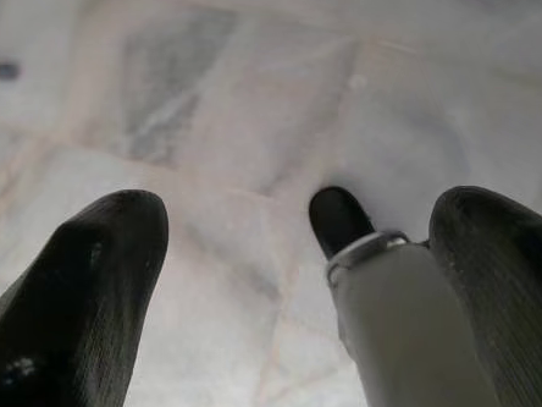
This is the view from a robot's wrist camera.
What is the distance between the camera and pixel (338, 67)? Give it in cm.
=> 66.3 centimetres
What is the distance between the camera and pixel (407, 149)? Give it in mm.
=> 646 millimetres
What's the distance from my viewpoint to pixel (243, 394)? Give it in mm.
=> 694 millimetres
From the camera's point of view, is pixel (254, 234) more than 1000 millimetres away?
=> no
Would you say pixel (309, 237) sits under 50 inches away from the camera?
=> yes
